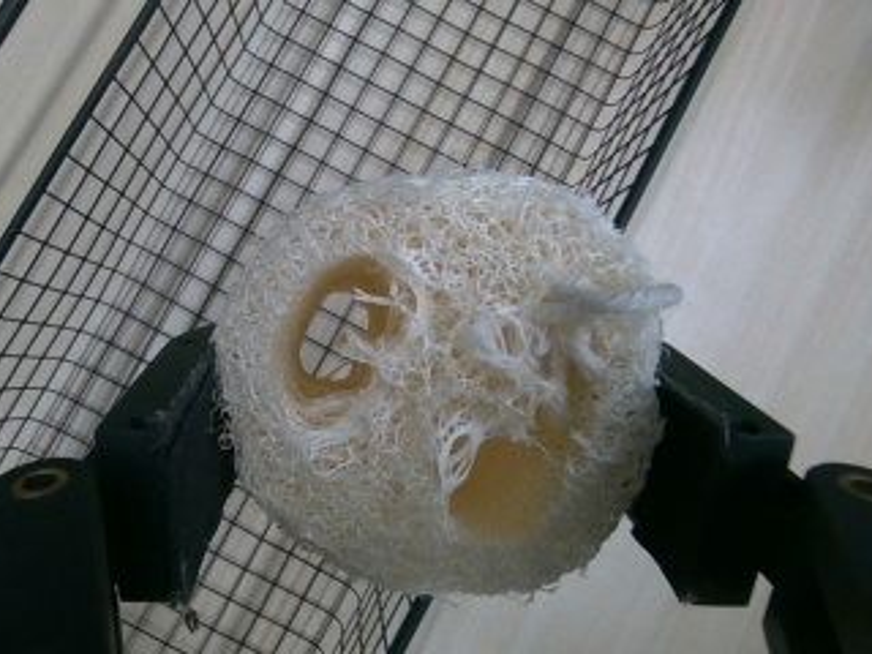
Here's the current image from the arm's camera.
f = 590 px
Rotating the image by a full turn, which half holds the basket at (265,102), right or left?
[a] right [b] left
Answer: [b] left
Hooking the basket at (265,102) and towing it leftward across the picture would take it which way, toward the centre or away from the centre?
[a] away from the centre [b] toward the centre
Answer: [a] away from the centre
